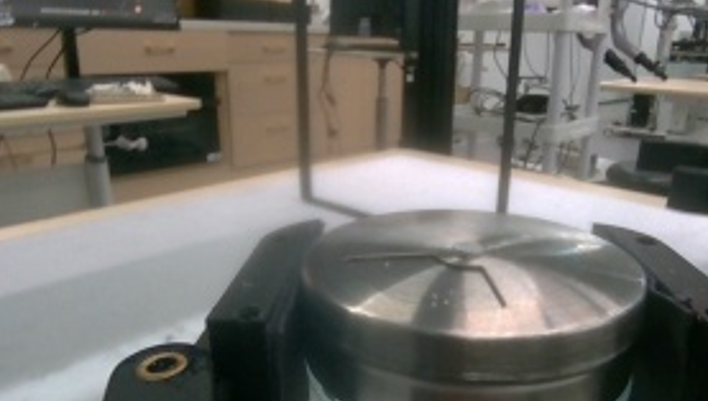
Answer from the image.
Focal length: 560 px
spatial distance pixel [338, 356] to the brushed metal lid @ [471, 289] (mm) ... 20
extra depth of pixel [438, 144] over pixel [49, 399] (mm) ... 1369
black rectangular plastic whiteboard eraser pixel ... Not found.
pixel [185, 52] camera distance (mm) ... 2702
